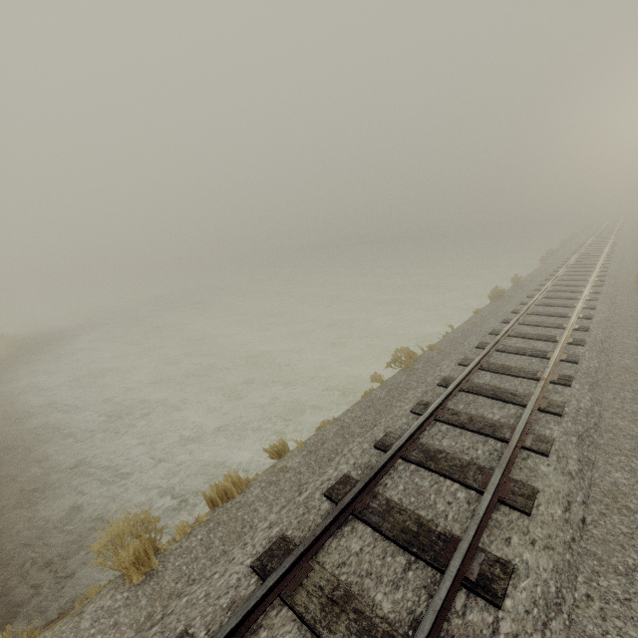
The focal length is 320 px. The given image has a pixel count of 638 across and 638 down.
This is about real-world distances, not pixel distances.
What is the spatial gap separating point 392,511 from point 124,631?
138 inches

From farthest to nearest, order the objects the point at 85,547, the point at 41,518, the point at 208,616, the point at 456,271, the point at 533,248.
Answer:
the point at 533,248 → the point at 456,271 → the point at 41,518 → the point at 85,547 → the point at 208,616

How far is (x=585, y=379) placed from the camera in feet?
24.6

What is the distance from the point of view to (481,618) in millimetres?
3305

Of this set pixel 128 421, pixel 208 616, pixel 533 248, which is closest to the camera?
pixel 208 616

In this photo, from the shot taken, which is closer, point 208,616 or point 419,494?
point 208,616

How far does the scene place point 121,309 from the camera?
92.3ft

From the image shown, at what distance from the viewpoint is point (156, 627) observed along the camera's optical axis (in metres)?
3.59

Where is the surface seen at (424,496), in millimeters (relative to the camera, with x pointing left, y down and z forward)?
(-1588, 2687, 4816)

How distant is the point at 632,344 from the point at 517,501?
818 cm

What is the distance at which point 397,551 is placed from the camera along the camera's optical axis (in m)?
4.06

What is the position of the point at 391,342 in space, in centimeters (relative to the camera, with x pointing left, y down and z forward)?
(-332, 108, 1465)

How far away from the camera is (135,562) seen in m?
4.26

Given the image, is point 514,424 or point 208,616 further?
point 514,424

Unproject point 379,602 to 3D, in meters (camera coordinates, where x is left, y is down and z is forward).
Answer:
(-0.67, 3.14, 3.54)

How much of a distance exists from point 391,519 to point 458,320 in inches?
553

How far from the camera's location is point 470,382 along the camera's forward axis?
7.80 meters

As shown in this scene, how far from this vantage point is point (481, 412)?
6.69 meters

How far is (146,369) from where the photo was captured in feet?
45.0

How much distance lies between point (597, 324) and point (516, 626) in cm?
1085

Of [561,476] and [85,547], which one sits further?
[85,547]

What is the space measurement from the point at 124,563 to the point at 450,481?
15.6 feet
